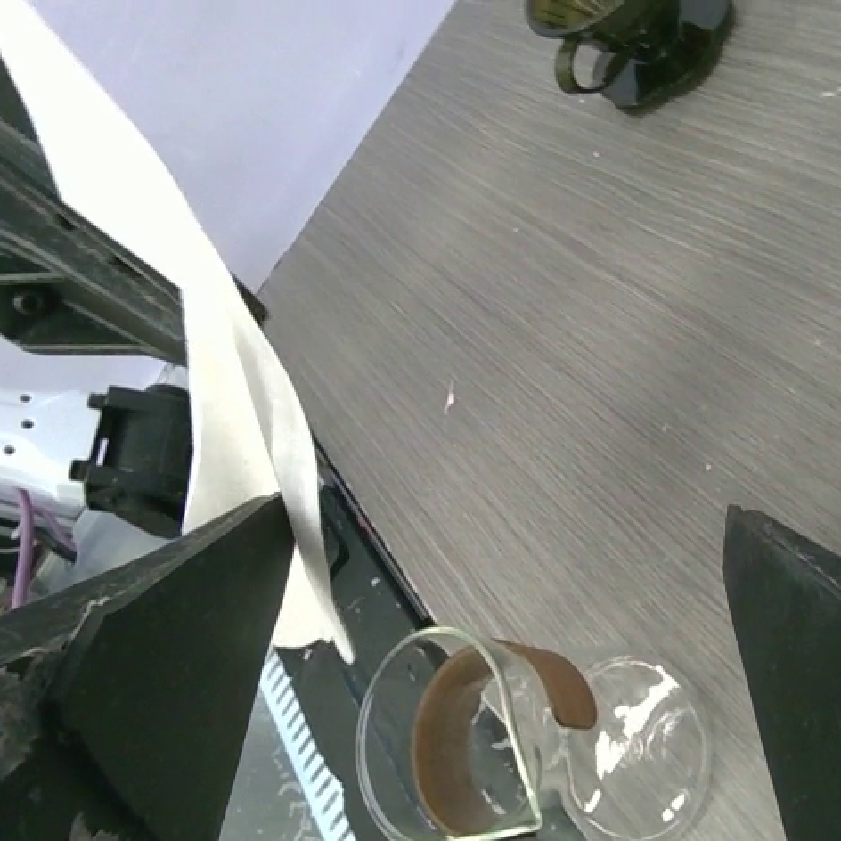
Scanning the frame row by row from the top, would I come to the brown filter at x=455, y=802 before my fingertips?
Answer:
no
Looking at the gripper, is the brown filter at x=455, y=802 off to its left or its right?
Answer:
left
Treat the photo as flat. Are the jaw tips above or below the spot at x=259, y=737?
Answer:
above
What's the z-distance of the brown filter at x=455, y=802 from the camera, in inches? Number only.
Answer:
11.5
